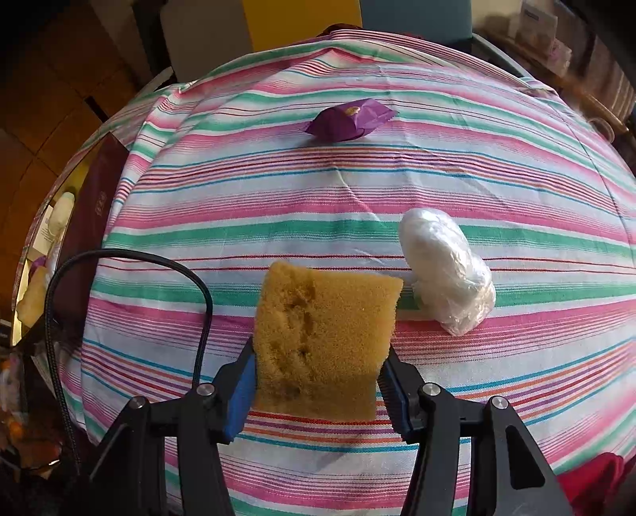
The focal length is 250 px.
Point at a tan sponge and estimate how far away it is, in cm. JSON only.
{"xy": [322, 341], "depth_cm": 9.4}
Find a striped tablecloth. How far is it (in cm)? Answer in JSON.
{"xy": [397, 191], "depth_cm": 15.5}
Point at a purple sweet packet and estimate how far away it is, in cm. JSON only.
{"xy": [349, 119], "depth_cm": 14.7}
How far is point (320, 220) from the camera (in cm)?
15.5
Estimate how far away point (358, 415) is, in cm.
8.9
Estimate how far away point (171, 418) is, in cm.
6.0
